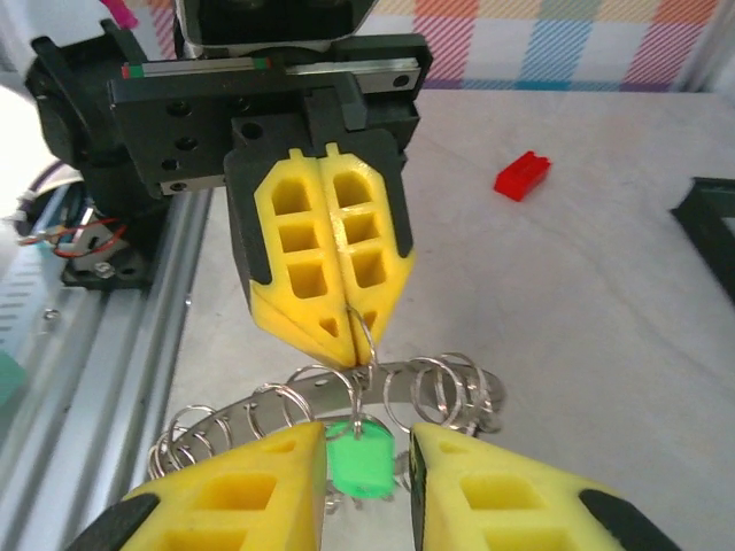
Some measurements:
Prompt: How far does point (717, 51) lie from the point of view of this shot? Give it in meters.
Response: 0.670m.

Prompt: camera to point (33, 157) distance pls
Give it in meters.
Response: 0.469m.

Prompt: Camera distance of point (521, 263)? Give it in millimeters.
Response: 402mm.

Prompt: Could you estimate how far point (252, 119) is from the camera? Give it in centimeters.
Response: 12.9cm.

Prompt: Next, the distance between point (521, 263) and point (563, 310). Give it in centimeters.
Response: 5.7cm.

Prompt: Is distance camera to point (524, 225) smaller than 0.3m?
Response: No.

